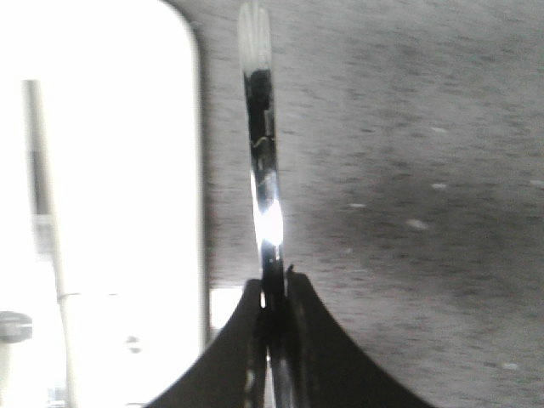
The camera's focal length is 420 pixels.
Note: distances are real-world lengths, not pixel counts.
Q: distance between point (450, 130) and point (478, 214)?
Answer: About 4.3 cm.
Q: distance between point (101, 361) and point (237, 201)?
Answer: About 11.4 cm.
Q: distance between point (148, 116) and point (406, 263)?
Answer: About 15.5 cm.
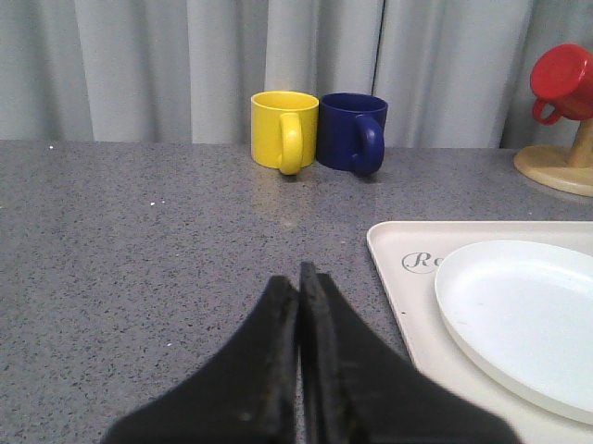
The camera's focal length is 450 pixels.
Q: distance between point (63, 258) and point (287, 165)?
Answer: About 26.2 cm.
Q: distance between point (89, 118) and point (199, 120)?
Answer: About 16.1 cm.
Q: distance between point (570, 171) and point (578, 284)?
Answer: About 26.3 cm.
